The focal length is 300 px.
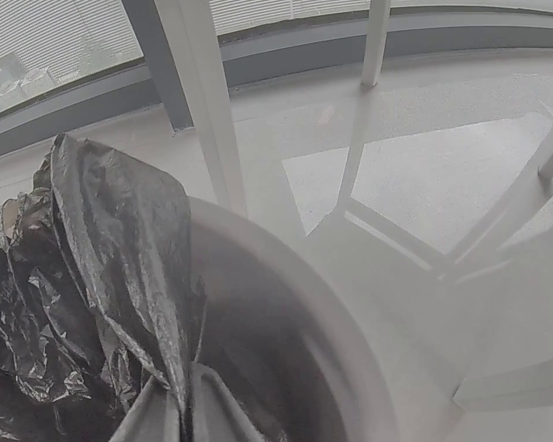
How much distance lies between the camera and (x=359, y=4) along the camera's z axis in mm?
524

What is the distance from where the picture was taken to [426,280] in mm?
342

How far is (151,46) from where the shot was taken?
0.346 metres

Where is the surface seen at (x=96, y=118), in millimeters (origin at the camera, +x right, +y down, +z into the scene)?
(-331, -197, 479)

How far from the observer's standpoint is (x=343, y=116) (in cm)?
45.8

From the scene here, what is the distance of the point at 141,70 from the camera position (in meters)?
0.466

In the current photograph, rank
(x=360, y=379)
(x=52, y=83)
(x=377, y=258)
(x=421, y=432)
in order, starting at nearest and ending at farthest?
(x=360, y=379), (x=421, y=432), (x=377, y=258), (x=52, y=83)

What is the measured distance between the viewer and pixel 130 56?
0.481m

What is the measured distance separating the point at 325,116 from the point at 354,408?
434 mm

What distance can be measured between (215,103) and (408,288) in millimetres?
280

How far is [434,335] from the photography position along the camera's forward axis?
0.313m

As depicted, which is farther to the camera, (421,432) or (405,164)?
(405,164)

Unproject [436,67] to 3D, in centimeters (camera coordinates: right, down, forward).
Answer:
(30.6, -26.7, 51.0)

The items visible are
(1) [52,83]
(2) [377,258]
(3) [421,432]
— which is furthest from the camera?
(1) [52,83]

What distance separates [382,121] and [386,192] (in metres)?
0.124

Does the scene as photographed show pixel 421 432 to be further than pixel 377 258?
No

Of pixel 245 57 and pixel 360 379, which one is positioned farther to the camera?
pixel 245 57

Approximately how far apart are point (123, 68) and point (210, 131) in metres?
0.398

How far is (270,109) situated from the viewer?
47.2 centimetres

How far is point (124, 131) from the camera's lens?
495 mm

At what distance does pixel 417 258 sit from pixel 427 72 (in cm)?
35.1

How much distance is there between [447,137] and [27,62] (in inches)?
30.90

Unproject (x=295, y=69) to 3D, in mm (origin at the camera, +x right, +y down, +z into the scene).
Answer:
(44, -264, 509)
